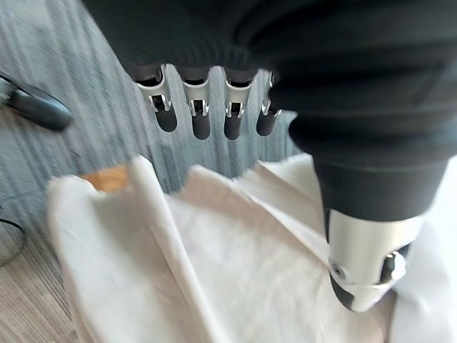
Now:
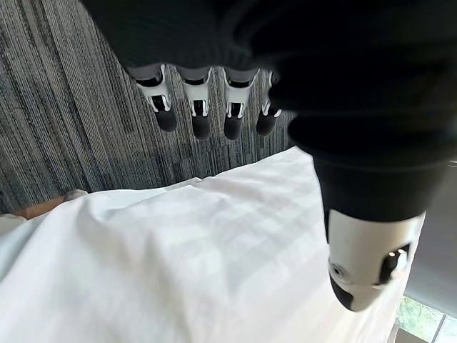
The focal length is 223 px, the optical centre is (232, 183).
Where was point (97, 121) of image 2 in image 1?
hidden
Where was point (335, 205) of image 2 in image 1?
on the gripper
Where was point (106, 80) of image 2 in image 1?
hidden
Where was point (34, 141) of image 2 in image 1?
[108, 108]
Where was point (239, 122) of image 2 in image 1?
on the gripper
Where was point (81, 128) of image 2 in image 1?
hidden
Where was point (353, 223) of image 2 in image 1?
on the gripper
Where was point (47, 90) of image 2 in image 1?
hidden
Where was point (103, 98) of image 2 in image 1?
hidden
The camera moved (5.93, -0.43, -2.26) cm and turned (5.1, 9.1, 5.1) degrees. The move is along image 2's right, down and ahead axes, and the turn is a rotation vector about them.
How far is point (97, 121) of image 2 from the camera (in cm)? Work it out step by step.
Same point in image 1: hidden, so can't triangulate
Depth by eye ≈ 52.6 cm
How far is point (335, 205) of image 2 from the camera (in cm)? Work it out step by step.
Same point in image 1: it moves with the camera, so can't triangulate
Depth by eye ≈ 6.5 cm
